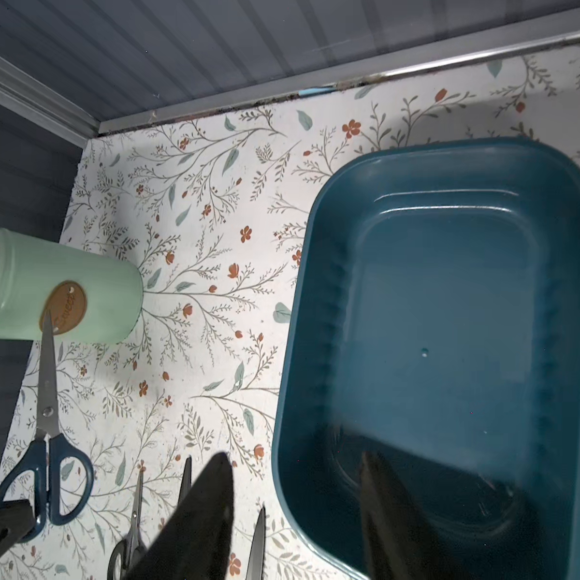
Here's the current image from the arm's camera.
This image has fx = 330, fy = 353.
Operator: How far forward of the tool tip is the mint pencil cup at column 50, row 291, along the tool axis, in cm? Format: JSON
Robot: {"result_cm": 22.8}
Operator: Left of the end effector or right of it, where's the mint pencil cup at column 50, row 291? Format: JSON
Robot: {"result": "left"}
